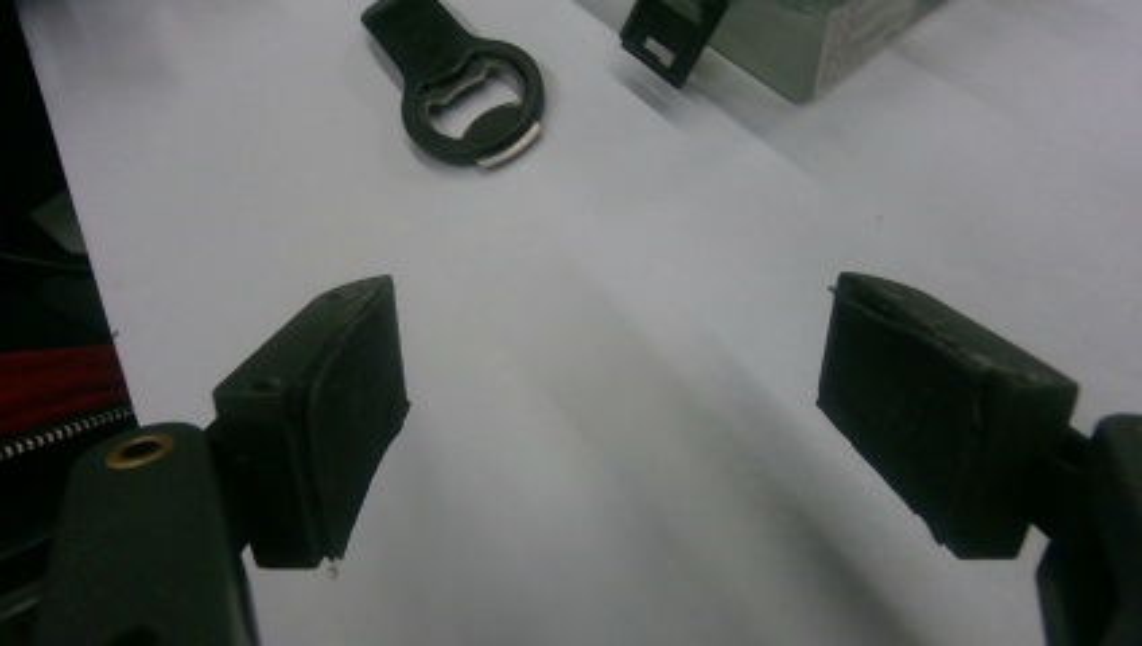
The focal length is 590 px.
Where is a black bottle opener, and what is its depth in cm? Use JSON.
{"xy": [445, 60], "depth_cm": 18.9}
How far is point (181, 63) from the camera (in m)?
0.244
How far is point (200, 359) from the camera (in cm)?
16.7
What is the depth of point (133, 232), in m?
0.202
